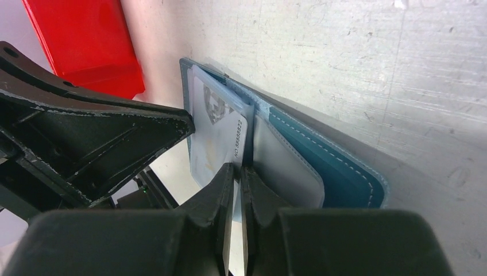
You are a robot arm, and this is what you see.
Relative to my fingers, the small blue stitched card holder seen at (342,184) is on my right.
